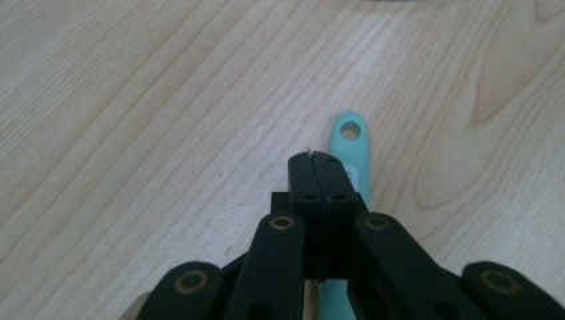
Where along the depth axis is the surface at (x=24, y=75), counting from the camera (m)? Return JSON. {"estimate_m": 0.133}
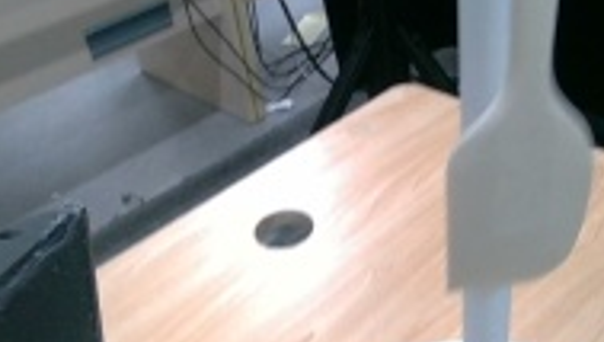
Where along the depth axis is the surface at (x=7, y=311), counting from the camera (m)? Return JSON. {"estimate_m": 0.075}
